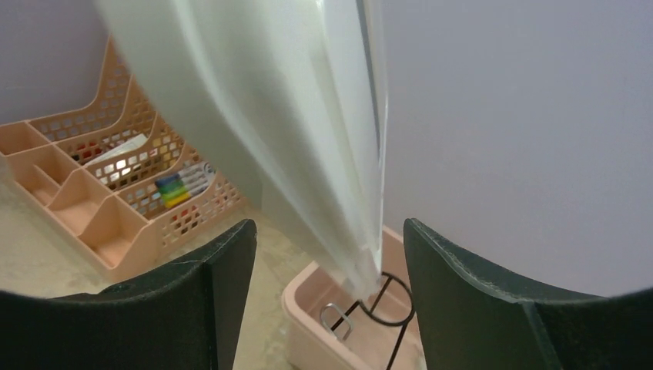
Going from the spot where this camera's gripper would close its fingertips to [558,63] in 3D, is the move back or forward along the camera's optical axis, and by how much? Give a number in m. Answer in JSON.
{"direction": "forward", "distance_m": 0.242}

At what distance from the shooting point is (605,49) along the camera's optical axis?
14.21 inches

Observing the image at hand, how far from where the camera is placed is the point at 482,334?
2.79 inches

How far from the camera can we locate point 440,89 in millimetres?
489

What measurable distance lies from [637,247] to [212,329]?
529mm

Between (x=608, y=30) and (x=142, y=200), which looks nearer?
(x=608, y=30)

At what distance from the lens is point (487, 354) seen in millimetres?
69

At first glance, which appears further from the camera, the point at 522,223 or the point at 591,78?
the point at 522,223

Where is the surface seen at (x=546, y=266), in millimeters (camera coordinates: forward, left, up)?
(492, -317, -112)

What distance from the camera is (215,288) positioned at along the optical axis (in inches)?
3.76

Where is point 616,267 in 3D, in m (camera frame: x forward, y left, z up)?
(0.439, -0.377, -0.103)

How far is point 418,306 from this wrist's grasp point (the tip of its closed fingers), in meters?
0.051

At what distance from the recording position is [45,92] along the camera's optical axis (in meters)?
0.600

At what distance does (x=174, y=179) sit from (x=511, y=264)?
0.566 metres

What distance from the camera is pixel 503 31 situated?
414 millimetres

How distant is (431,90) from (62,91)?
26.28 inches

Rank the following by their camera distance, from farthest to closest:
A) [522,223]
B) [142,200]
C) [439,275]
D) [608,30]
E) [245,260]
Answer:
[142,200] > [522,223] > [608,30] > [245,260] > [439,275]

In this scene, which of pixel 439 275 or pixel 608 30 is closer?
pixel 439 275

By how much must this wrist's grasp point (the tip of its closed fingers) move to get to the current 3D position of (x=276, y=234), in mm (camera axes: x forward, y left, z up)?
(485, 106, -68)

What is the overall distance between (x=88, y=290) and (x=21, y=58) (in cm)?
41.0

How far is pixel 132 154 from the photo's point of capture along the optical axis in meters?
0.584

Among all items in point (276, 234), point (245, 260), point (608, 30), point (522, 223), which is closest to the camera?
point (245, 260)

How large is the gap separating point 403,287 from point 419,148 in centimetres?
22.4

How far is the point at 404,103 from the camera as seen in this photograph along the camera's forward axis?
20.86 inches

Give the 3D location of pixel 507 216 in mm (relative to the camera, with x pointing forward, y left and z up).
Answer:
(500, -262, -38)

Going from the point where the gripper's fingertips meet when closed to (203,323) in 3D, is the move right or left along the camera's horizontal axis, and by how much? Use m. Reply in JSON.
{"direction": "left", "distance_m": 0.032}

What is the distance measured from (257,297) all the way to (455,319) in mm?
482
